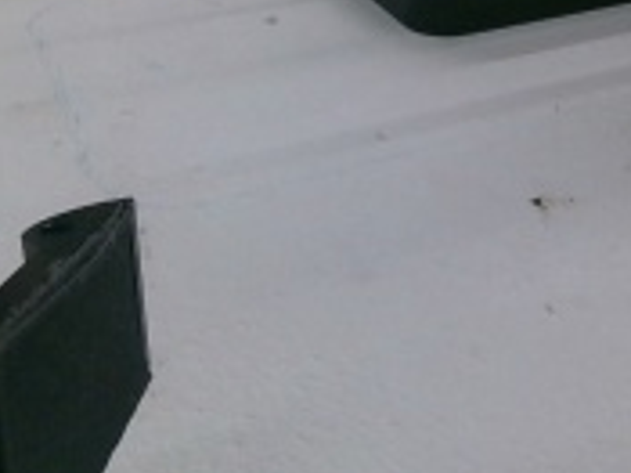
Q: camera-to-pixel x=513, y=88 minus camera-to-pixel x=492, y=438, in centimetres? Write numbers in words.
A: Twelve centimetres
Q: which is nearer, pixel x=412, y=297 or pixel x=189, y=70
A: Pixel x=412, y=297
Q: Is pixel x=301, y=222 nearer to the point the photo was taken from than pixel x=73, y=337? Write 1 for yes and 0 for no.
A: 0
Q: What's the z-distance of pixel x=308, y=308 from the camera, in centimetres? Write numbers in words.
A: Twenty centimetres
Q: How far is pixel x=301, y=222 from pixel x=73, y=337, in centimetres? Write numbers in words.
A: Fifteen centimetres
